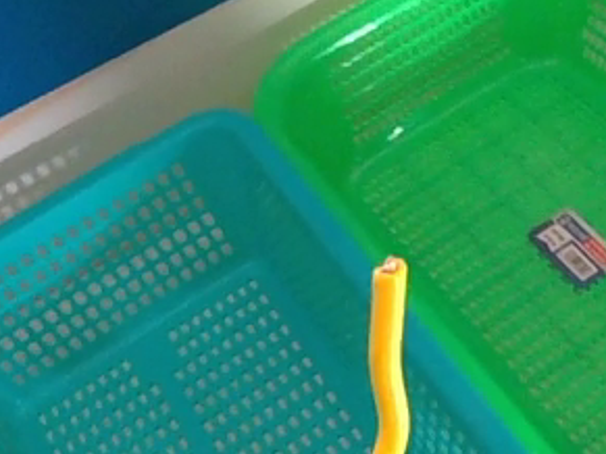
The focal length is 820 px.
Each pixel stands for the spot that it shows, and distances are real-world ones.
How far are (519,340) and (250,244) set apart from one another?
18.9 cm

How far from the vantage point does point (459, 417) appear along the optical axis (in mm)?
354

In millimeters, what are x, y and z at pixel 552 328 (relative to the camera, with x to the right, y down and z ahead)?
(149, 60, 474)

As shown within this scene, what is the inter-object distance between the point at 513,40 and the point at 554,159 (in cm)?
10.3

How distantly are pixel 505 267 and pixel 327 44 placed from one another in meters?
0.18

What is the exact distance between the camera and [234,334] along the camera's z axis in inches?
21.06

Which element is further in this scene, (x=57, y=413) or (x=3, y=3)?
(x=57, y=413)

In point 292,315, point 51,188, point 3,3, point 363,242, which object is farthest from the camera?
point 51,188

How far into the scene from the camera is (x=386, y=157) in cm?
59.1

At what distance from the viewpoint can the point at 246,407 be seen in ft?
1.64

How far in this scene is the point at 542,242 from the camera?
51.0cm

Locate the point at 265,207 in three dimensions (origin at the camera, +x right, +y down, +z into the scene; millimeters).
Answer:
(-22, -11, 505)

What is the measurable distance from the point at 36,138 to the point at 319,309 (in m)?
0.21

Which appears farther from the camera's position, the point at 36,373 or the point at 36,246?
the point at 36,373

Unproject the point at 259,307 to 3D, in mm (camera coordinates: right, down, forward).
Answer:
(-28, 53, 542)

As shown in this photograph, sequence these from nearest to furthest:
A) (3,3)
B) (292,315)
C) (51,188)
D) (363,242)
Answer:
(363,242) → (3,3) → (292,315) → (51,188)

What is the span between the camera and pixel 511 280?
502mm

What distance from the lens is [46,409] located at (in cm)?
54.0

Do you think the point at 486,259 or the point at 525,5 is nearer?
the point at 486,259

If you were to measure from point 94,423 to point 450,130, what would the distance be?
31.4 centimetres

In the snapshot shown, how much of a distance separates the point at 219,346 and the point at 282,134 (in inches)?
5.56

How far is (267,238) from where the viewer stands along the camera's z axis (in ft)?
1.74

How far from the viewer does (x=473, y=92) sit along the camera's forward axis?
601 mm
